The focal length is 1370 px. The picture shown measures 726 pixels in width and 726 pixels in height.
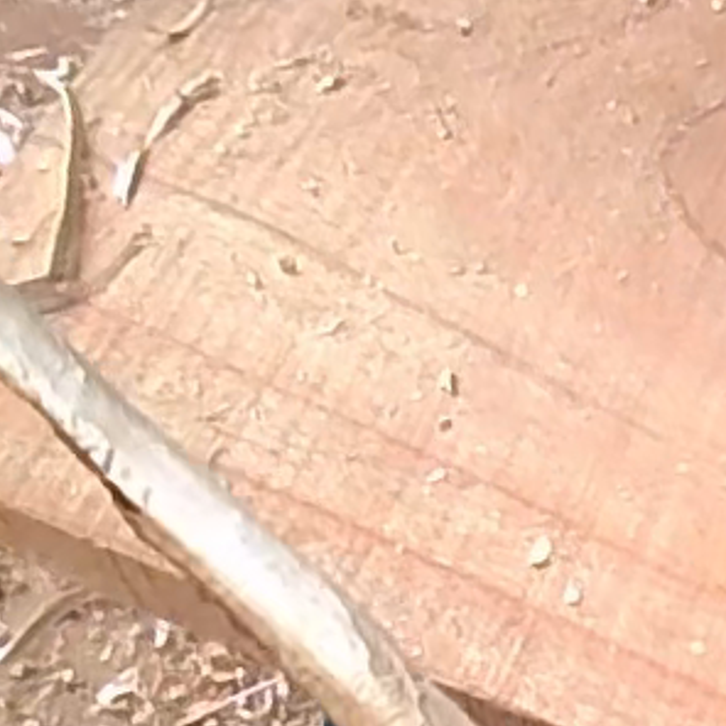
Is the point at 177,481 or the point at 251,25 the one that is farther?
the point at 251,25

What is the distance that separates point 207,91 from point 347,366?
3.43 inches

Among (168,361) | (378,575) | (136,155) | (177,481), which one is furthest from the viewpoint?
(136,155)

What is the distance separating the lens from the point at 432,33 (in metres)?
0.322

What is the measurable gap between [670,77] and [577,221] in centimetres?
4.5

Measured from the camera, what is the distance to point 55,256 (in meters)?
0.297

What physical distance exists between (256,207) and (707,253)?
0.096m

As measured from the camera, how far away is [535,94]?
11.98 inches

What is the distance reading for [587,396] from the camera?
0.839ft

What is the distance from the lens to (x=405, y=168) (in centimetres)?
29.7

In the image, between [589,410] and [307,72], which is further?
[307,72]

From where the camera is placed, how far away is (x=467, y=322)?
271mm

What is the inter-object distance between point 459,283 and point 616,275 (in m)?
0.031

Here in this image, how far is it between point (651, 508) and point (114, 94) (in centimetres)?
16.5

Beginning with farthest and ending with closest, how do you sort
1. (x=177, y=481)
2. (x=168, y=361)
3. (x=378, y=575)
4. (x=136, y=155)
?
(x=136, y=155) > (x=168, y=361) > (x=378, y=575) > (x=177, y=481)

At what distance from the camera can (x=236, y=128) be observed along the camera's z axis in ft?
1.027

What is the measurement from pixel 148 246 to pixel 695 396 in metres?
0.121

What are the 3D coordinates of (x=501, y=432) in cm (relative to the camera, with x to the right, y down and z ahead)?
(2.6, 1.3, 25.4)

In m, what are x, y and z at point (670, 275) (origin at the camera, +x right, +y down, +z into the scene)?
(0.060, -0.017, 0.268)

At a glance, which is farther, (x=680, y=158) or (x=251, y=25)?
(x=251, y=25)

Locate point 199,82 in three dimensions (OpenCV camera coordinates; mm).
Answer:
(-37, -64, 322)

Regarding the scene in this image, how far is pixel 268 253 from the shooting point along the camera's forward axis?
28.9 centimetres

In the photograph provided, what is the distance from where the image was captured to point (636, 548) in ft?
0.772
